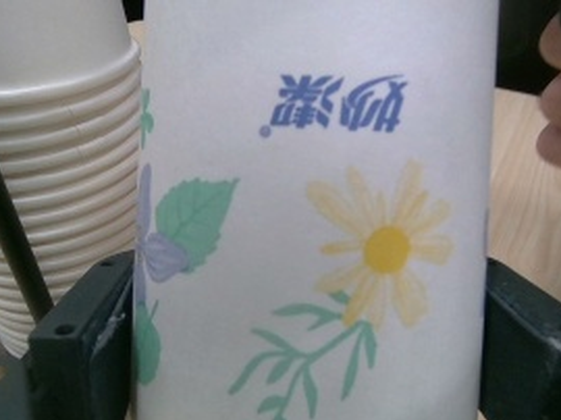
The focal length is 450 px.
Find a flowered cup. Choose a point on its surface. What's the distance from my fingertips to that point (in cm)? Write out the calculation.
Where the fingertips would meet: pixel (288, 279), depth ≈ 11.4 cm
Flowered cup: pixel (318, 258), depth ≈ 4.9 cm
Forward = object depth - fingertip depth = 4.9 - 11.4 = -6.5 cm
Right of the fingertips ≈ -0.2 cm
Down from the fingertips ≈ -0.6 cm
Total distance = √(forward² + right² + down²) = √((-6.5)² + (-0.2)² + (-0.6)²) = 6.5 cm
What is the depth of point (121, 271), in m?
0.078
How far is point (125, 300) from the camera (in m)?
0.072
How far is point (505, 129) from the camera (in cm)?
36.1
